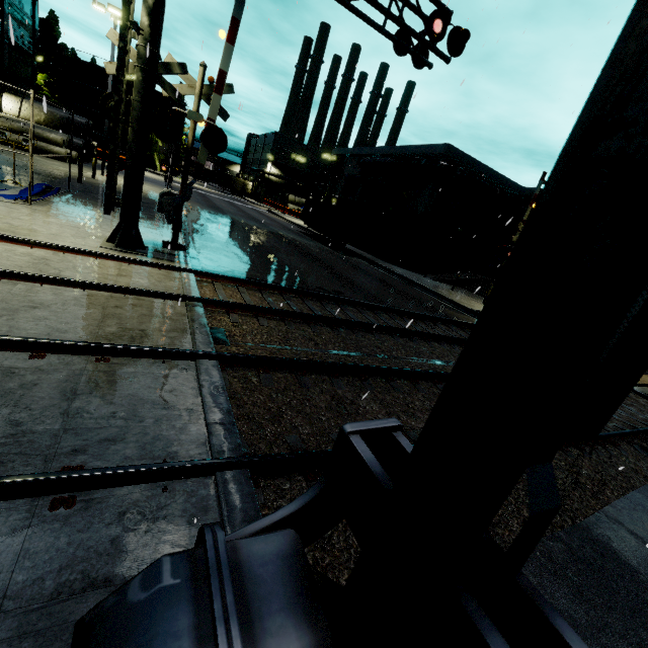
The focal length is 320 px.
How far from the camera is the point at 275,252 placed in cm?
1756

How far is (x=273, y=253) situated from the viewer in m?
17.0

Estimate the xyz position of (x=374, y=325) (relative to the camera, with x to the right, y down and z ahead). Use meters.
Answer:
(1.41, 0.04, 9.12)

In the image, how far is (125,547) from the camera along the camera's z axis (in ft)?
7.41

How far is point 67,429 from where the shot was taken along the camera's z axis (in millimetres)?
2988

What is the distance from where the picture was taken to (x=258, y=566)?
812 mm

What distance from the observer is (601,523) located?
4.59 m

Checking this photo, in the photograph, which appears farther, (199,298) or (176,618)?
(199,298)

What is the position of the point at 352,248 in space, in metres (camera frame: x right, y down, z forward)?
(2.96, -7.73, 33.22)

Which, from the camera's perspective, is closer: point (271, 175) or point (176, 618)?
point (176, 618)

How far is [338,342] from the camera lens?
7812mm

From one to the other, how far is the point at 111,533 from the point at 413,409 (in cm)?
460

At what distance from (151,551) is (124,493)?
558 mm

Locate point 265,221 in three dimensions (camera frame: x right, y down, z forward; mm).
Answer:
(-6166, -10883, 34312)

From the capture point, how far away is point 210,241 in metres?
14.7

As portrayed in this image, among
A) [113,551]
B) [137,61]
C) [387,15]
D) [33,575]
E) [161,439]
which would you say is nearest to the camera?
[33,575]

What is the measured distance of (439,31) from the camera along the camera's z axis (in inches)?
353

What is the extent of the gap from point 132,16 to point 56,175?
1481 cm

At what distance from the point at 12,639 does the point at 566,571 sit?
487cm

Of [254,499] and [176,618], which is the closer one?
[176,618]

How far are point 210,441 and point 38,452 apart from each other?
1.38m

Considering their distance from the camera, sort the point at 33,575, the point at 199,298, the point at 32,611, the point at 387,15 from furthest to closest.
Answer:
the point at 387,15 > the point at 199,298 > the point at 33,575 > the point at 32,611

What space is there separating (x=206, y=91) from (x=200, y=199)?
88.6 ft
